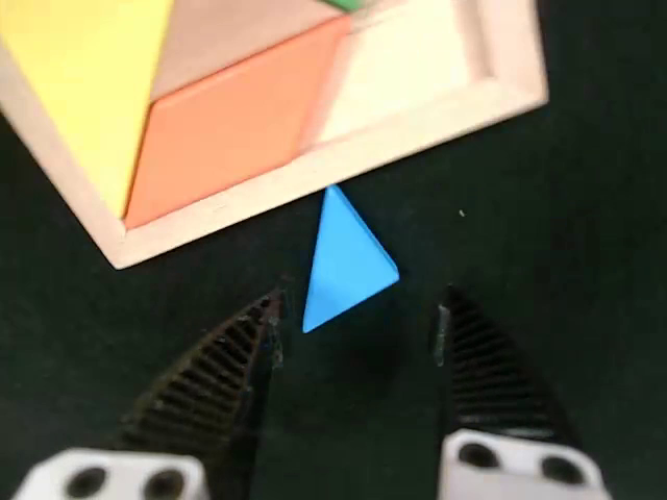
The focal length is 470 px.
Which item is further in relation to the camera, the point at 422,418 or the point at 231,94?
the point at 422,418

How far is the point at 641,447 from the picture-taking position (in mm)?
189

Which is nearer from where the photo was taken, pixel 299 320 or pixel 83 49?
pixel 83 49

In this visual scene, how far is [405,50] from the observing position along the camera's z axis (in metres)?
0.116

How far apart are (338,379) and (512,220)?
78mm

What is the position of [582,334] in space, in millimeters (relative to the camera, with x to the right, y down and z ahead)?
(86, 31, 160)

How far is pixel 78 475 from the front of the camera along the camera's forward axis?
0.073m

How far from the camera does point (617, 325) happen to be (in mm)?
159

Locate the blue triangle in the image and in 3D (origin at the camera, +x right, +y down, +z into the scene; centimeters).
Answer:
[343, 259], at (0.5, 0.5, 14.0)

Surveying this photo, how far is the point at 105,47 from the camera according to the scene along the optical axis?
0.358 ft

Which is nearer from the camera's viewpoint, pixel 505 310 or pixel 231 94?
pixel 231 94

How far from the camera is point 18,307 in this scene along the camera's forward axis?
0.477ft

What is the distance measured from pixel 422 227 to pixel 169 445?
0.292 feet

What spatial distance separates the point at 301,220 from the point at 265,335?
38mm

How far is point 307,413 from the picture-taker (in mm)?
171

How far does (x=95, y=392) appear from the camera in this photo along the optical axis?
0.531ft

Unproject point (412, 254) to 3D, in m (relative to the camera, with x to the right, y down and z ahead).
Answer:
(0.026, 0.004, 0.143)
